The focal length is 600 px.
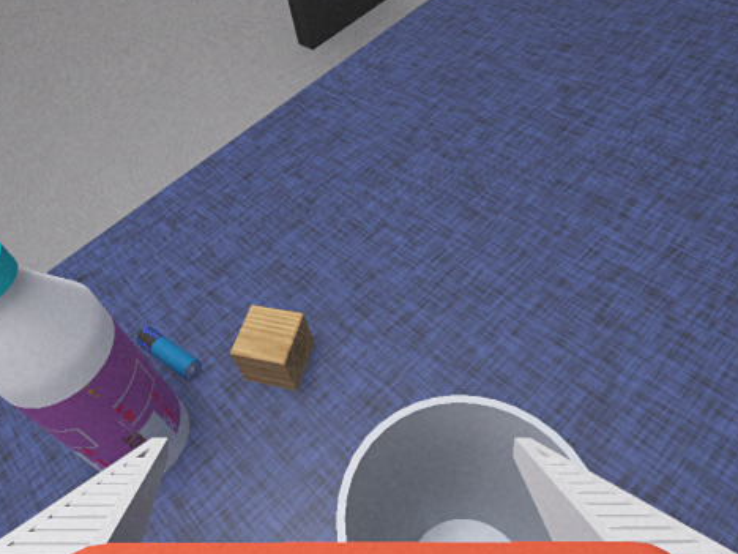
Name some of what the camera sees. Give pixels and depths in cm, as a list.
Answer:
- cube [273,348]: 35.1 cm
- battery [169,352]: 38.4 cm
- cup [445,475]: 28.1 cm
- bottle [57,354]: 25.4 cm

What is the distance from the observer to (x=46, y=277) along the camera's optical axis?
0.262 m

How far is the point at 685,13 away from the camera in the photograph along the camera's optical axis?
21.72 inches

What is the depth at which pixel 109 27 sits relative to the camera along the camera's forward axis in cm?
252.8

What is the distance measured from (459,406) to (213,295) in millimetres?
240

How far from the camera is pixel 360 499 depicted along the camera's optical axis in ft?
0.774

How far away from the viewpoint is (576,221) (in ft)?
1.395

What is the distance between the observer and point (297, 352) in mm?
363

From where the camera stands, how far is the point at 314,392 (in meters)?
0.371

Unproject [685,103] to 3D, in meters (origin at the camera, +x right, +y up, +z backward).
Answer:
(0.242, 0.134, -0.482)

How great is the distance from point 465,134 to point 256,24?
212.9 centimetres

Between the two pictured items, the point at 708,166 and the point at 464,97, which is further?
the point at 464,97

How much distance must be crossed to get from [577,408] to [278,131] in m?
0.337

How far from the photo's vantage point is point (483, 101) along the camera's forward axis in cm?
51.7

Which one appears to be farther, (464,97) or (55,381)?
(464,97)

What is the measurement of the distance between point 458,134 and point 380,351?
8.20 inches

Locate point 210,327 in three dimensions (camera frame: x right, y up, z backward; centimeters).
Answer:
(-11.0, -3.5, -41.0)
